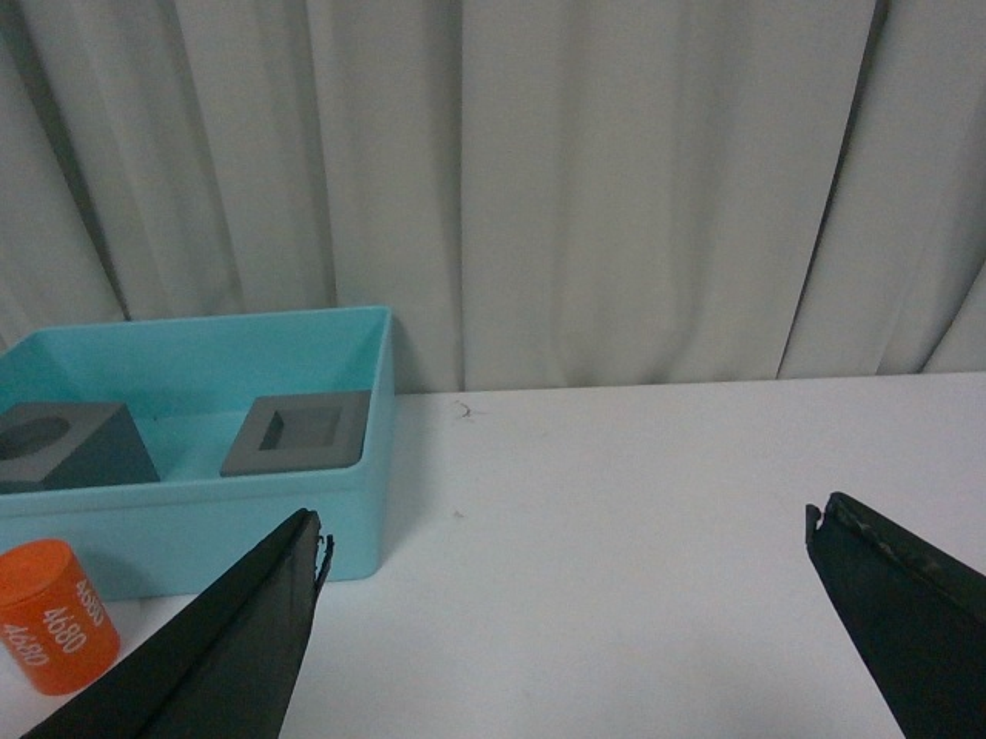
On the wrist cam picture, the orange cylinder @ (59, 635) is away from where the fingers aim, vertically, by 9 in down.
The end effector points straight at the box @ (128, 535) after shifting 9 in left and 8 in down.
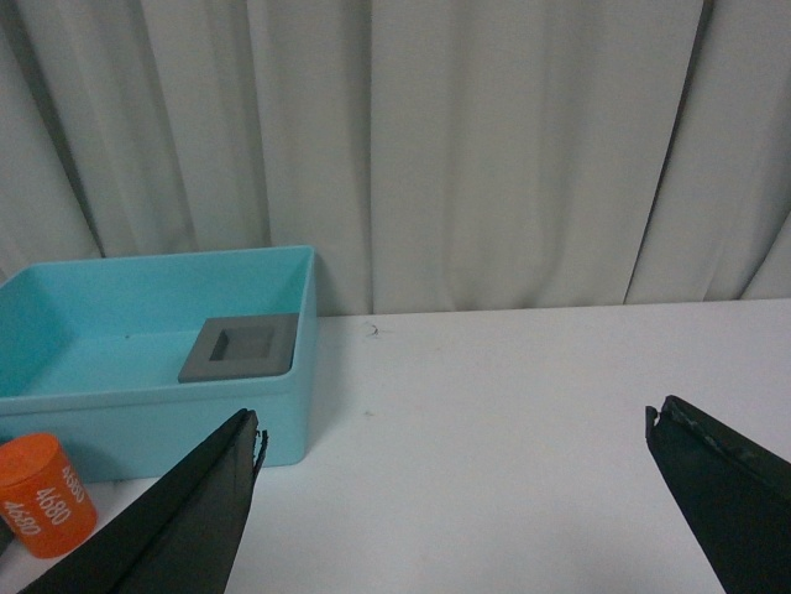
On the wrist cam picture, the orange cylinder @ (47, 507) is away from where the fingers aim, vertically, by 9 in down.
